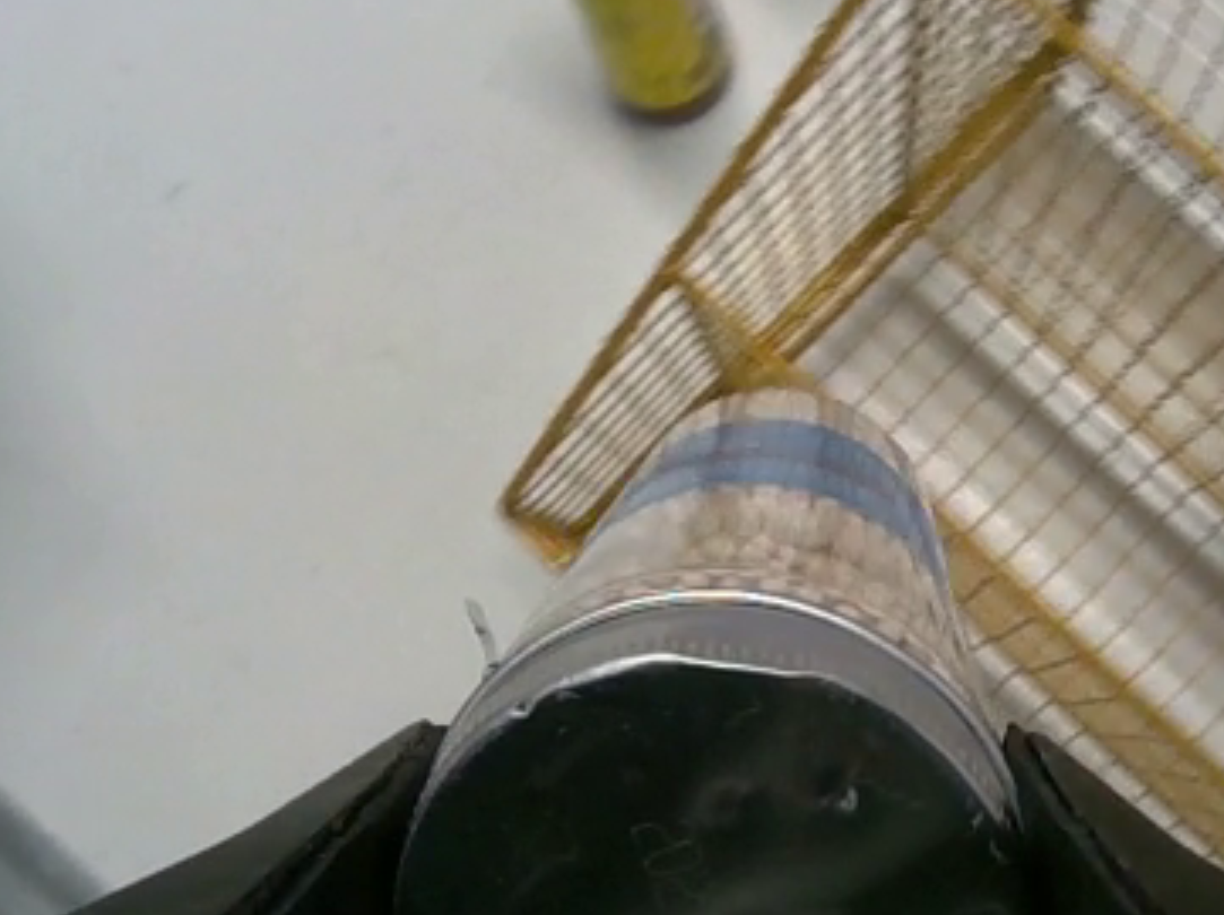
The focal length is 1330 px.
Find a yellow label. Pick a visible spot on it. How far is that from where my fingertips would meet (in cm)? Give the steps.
Where the fingertips would meet: pixel (731, 757), depth ≈ 14.9 cm
Yellow label: pixel (656, 28), depth ≈ 39.6 cm
Forward = object depth - fingertip depth = 39.6 - 14.9 = 24.7 cm
Right of the fingertips ≈ -3.3 cm
Down from the fingertips ≈ -19.0 cm
Distance = √(forward² + right² + down²) = √(24.7² + (-3.3)² + (-19.0)²) = 31.3 cm
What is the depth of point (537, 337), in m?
0.456
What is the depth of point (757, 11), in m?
0.452
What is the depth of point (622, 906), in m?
0.112
